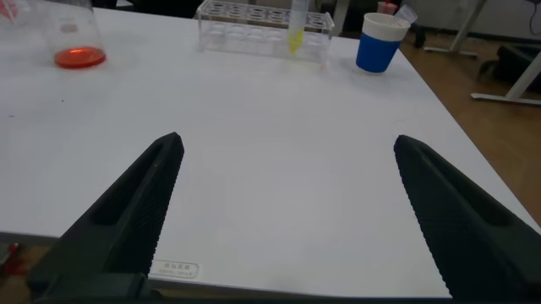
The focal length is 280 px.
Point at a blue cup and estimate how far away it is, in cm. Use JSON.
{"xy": [385, 28], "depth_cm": 44.1}
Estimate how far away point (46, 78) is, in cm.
39.8
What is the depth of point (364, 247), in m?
0.25
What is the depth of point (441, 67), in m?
2.42
